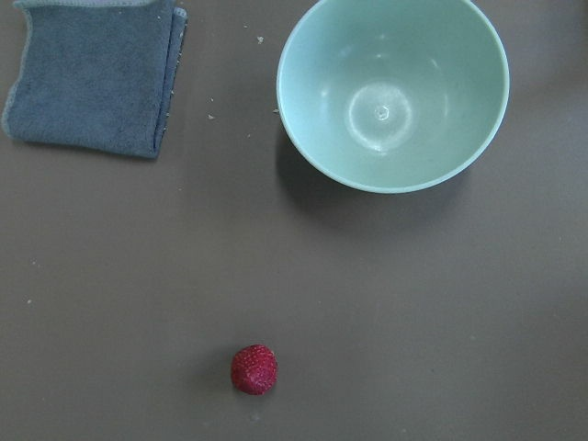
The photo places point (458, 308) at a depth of 0.286 m.
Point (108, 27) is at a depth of 0.327 m.
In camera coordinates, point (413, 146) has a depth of 0.288 m.
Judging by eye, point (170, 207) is 0.316 m from the camera.
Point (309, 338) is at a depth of 0.294 m.
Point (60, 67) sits 0.327 m from the camera.
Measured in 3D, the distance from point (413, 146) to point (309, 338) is 0.150 m.
